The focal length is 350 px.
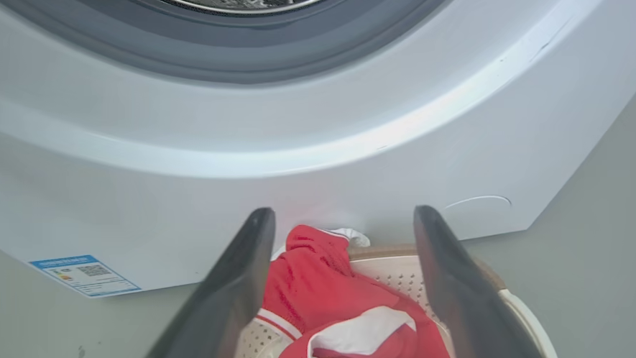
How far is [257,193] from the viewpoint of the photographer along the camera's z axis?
0.342 metres

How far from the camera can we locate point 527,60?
9.87 inches

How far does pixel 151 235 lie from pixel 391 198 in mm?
251

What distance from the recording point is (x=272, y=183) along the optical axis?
1.093 ft

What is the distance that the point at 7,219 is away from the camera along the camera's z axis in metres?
0.336

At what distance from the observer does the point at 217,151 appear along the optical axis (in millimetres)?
319

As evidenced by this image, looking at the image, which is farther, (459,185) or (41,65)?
(459,185)

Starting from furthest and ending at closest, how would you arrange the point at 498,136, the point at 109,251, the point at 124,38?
the point at 109,251 > the point at 498,136 > the point at 124,38

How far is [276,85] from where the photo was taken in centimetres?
27.5

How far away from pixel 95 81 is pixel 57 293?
0.403 meters

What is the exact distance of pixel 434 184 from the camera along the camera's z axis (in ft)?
1.174

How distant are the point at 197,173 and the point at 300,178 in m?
0.087

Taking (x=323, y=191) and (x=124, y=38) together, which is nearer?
(x=124, y=38)

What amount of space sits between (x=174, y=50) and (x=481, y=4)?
0.209 m

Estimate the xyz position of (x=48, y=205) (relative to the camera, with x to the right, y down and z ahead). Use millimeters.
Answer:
(-235, 24, 327)

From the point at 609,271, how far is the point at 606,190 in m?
0.151

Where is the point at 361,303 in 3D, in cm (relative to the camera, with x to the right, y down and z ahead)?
(4.2, 12.1, 33.9)

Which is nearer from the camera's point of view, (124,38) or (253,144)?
(124,38)

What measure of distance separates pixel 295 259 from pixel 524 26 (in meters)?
0.272

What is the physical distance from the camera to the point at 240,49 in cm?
25.4

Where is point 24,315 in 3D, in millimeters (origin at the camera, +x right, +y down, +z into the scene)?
(-403, 188, 505)

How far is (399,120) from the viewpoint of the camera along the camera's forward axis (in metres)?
0.306

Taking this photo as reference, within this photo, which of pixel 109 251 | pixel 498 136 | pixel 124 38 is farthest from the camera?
pixel 109 251
